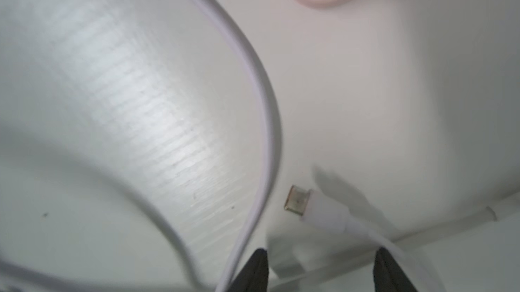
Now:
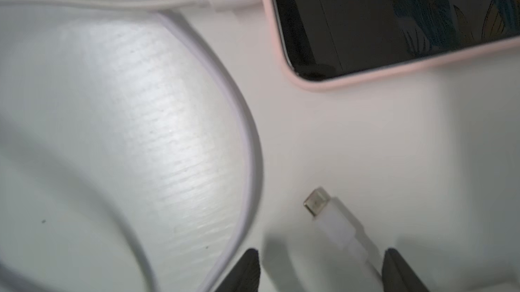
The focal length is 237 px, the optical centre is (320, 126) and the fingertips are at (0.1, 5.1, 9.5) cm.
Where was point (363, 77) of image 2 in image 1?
out of view
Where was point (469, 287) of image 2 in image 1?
[505, 194]
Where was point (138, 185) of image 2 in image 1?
[143, 156]
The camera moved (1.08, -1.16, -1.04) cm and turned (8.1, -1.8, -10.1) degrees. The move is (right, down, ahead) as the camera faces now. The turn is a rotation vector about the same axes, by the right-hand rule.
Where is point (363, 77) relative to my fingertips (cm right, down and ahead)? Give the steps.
Match in image 1: out of view, so can't triangulate
Estimated depth ≈ 8.5 cm
Right of the camera ≈ 1.6 cm
Down from the camera ≈ -1.6 cm
From the fingertips = (right, down, depth) − fingertips = (1.6, -1.6, 8.5) − (0.1, 5.1, 9.5) = (1.5, -6.7, -1.0) cm
Would closing now pinch that exact spot? no
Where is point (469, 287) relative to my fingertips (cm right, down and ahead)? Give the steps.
Match in image 1: (505, 194)
Lens distortion: small
Without the rotation = (505, 194) rotated by (-8.1, 1.8, 10.1) degrees = (510, 270)
Parallax in x = 510 − 469 = 41 px
Pixels from centre = 510 − 320 = 190 px
Depth = (focal length × move right − pixels from centre × move ahead) / parallax = (237 × 1.08 − 190 × (-1.04)) / 41 = (255.96 − (-197.6)) / 41 = 453.56 / 41 = 11.1 cm
Right of the camera ≈ 7.0 cm
Down from the camera ≈ 7.1 cm
From the fingertips = (right, down, depth) − fingertips = (7.0, 7.1, 11.1) − (0.1, 5.1, 9.5) = (6.9, 2.0, 1.6) cm
Would closing now pinch that exact spot? no
